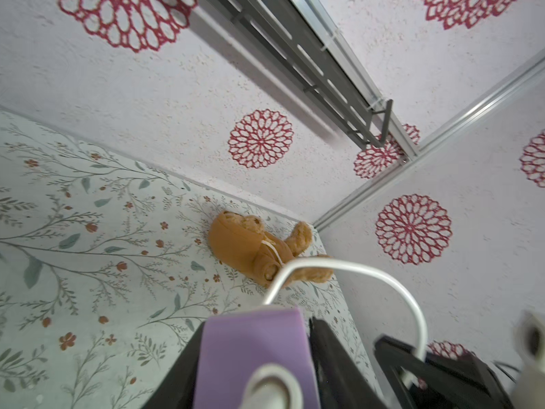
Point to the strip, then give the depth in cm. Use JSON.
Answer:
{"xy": [254, 340], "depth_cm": 7.4}

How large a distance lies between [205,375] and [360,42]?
55.4cm

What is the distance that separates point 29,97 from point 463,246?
3.264 ft

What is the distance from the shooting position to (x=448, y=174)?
69.6cm

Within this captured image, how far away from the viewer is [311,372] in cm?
7.1

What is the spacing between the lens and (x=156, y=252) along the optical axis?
1.298ft

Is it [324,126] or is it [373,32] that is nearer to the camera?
[373,32]

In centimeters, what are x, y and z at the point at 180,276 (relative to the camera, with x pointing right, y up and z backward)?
(-16.3, -11.9, -39.9)

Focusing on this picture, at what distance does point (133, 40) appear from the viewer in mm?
349

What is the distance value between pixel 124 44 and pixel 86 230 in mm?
275

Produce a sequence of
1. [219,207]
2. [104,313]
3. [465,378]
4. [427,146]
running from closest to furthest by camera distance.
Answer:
[465,378] < [104,313] < [219,207] < [427,146]

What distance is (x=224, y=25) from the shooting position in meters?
0.369

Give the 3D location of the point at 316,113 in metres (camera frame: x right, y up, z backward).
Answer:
(0.107, 0.207, -0.556)

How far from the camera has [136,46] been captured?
0.355 metres

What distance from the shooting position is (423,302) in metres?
0.666

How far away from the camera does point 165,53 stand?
0.374 metres

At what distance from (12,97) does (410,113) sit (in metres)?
0.844

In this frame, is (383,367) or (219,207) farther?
(219,207)
